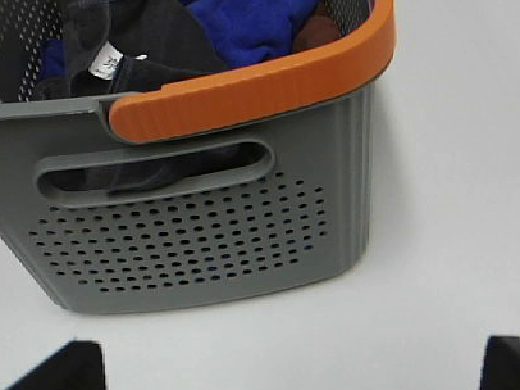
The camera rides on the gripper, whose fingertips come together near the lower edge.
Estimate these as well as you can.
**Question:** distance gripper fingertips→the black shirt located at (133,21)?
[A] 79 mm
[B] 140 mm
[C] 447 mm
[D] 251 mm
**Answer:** [C]

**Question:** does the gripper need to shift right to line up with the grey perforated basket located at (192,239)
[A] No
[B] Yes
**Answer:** [A]

